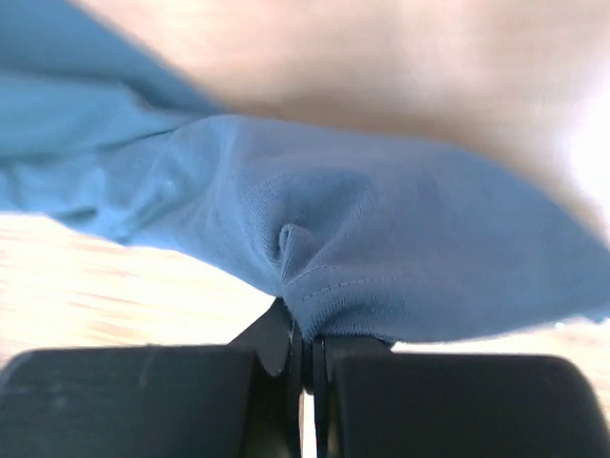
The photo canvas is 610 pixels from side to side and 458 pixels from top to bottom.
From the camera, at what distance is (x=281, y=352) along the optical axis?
3.05 inches

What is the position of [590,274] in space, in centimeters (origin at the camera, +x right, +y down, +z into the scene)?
(14.8, 2.4, 20.7)

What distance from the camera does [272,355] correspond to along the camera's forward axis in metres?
0.076

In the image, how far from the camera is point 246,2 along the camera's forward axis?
0.841 feet

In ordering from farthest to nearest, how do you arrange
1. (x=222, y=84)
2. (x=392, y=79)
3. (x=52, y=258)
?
(x=52, y=258)
(x=222, y=84)
(x=392, y=79)

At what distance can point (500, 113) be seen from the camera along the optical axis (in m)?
0.220

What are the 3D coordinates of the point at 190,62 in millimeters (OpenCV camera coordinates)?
(-78, -113, 284)

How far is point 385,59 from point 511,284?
0.141 m

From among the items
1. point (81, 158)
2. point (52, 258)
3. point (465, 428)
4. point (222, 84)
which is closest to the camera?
point (465, 428)

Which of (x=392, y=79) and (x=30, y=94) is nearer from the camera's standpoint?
(x=392, y=79)

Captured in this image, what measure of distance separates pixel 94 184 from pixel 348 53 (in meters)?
0.201

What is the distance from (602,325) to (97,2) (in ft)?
1.288

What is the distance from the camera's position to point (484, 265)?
20.4 cm

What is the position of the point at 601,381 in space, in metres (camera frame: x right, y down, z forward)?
(0.180, 0.093, 0.241)

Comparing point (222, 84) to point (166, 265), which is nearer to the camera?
point (222, 84)

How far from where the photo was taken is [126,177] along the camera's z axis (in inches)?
11.61

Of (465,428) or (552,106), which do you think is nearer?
(465,428)

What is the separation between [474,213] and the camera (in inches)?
8.28

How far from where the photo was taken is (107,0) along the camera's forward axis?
0.294m

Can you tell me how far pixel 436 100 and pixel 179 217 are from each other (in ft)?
0.579

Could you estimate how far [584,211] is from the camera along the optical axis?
0.218m

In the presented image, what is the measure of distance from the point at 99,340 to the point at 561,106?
43.5cm

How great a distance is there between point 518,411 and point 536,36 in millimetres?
229
